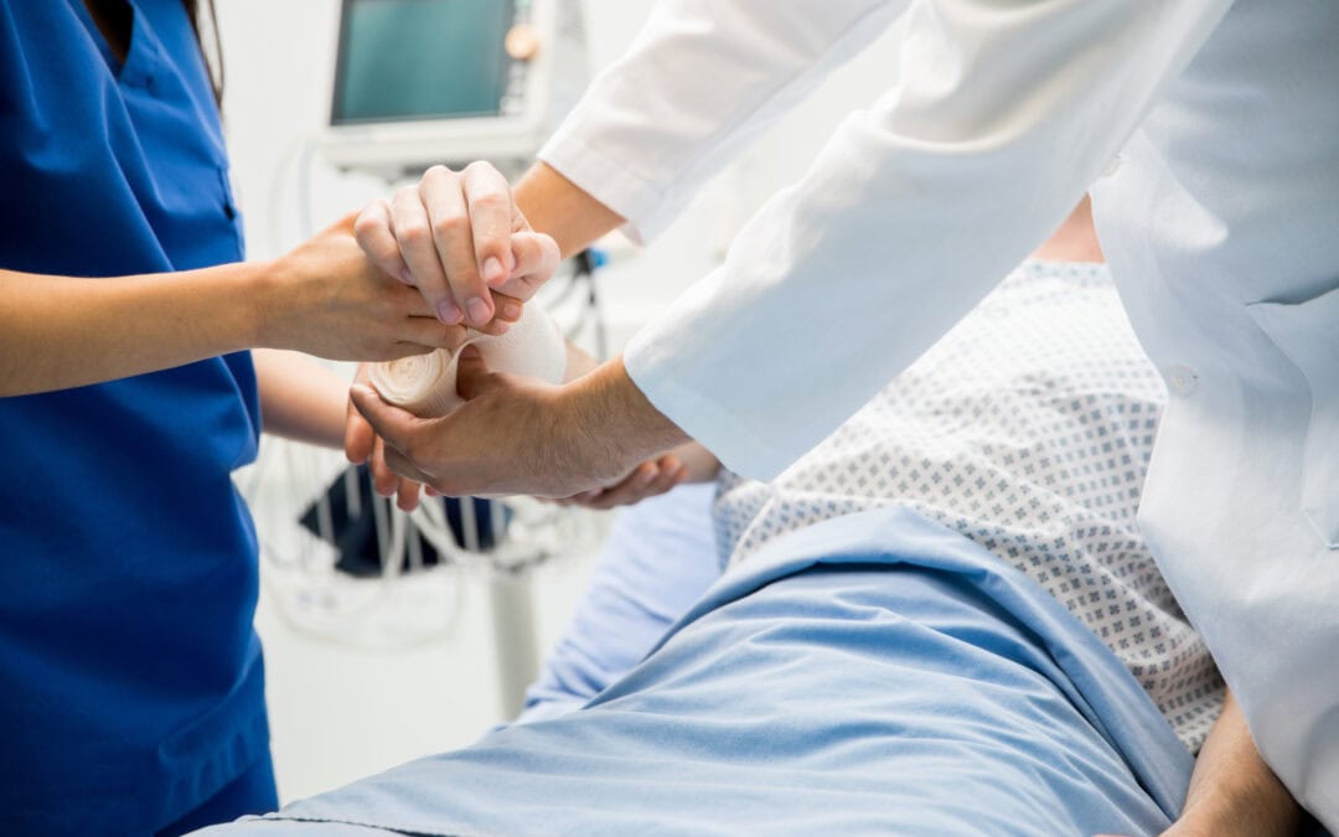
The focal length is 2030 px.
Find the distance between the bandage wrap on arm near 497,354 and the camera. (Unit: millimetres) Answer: 1168
